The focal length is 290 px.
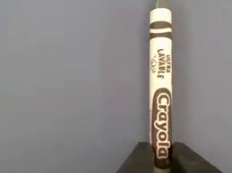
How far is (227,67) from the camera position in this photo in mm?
117

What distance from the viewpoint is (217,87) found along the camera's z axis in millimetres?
115

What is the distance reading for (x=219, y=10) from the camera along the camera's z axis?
0.124 meters

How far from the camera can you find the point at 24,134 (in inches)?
4.42

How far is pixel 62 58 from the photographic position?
0.120 m

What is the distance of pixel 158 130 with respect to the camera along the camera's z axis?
0.336 ft

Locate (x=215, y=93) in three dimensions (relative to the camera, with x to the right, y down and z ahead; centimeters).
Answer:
(4.0, 0.3, 11.5)

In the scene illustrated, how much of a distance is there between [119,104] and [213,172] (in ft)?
0.159

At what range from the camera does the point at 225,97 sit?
114 millimetres

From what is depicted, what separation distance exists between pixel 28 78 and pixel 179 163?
0.068 metres

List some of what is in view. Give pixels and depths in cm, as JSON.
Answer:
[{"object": "crayon", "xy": [159, 86], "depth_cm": 10.5}]

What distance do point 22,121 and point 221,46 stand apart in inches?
3.35

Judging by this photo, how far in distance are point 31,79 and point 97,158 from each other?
0.041m

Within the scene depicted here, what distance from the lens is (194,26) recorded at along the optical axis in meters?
0.122

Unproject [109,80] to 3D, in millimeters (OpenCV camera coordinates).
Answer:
(-2, -2, 117)
